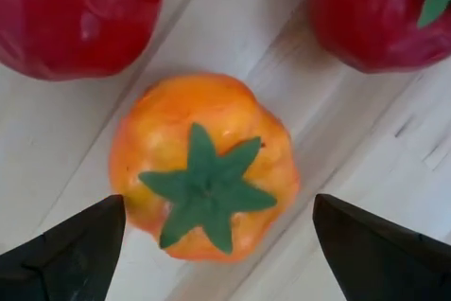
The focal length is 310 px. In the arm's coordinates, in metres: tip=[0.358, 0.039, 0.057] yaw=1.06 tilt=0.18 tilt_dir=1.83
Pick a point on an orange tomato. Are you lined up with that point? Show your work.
Orange tomato: at (205, 165)
Where the gripper would land: (220, 209)
Gap right in the picture ≈ -0.006 m
Gap up in the picture ≈ 0.017 m
Picture right, in the arm's axes = (cos(yaw), sin(yaw)) = (cos(1.06), sin(1.06)) = (0.489, 0.872)
Picture up, in the arm's axes = (-sin(yaw), cos(yaw)) = (-0.872, 0.489)
Move = gap right × picture right + gap up × picture up = -0.006 × (0.489, 0.872) + 0.017 × (-0.872, 0.489) = (-0.018, 0.003) m
New position = tip + move = (0.358, 0.039) + (-0.018, 0.003) = (0.340, 0.042) m
Distance to move = √((-0.018)² + 0.003²) = 0.018 m
Lined up (within 0.02 m)? 0.018 < 0.02, so yes
